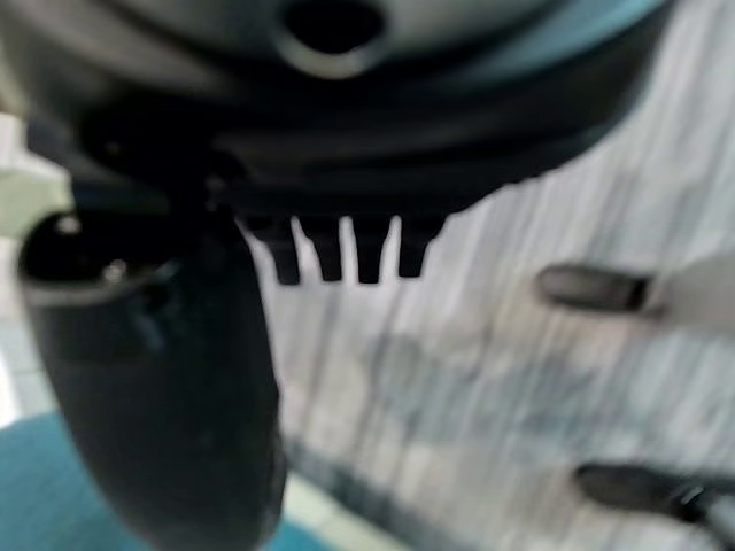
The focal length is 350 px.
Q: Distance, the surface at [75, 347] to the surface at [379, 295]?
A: 55.1 cm
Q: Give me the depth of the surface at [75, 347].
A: 6.8 cm
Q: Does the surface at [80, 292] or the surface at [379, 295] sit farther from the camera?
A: the surface at [379, 295]
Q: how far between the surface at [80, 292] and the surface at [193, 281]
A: 1.8 cm
